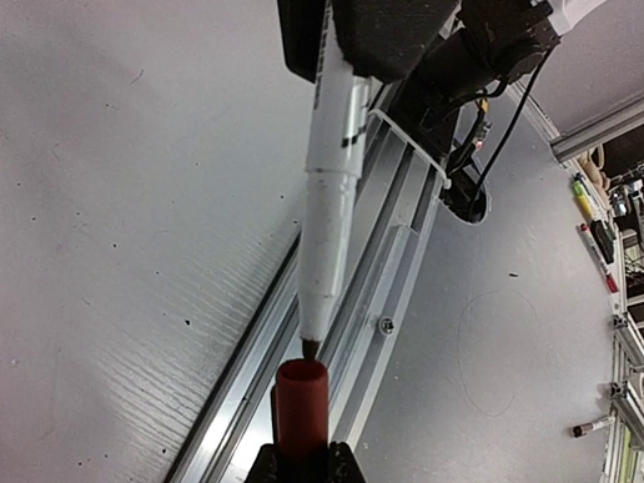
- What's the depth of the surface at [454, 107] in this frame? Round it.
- 0.39 metres
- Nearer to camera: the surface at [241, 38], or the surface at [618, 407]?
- The surface at [241, 38]
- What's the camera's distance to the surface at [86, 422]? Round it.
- 0.17 metres
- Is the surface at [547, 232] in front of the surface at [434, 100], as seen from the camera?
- No
